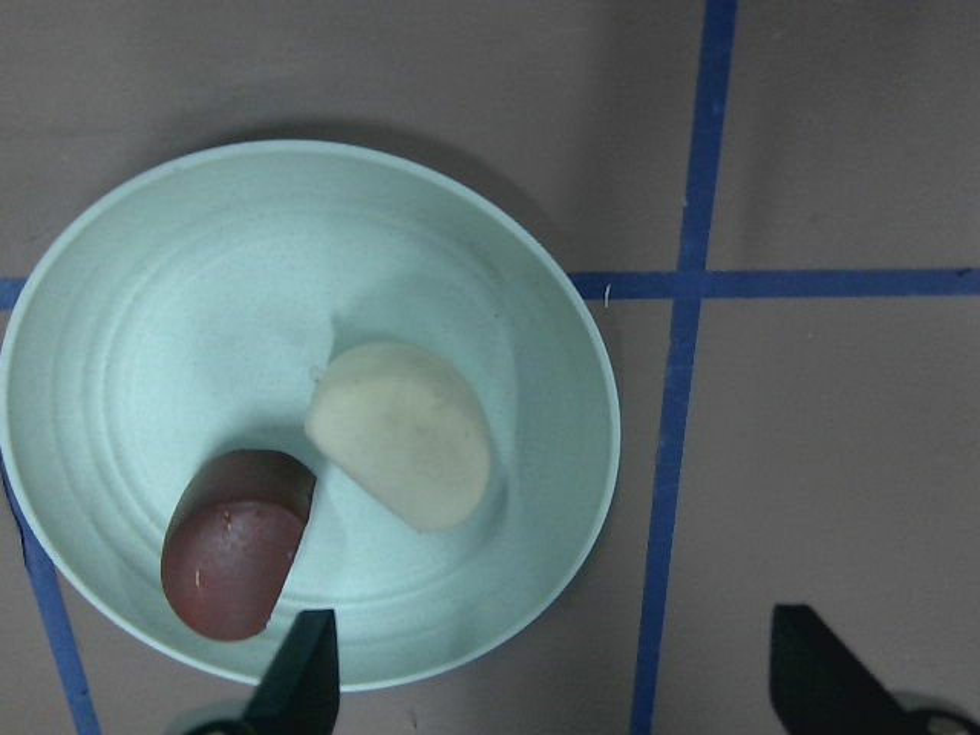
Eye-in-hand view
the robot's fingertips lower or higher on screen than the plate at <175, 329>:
lower
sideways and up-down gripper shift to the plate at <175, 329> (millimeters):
118 to the left; 63 up
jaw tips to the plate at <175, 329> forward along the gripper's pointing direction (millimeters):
81
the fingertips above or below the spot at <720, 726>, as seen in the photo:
above
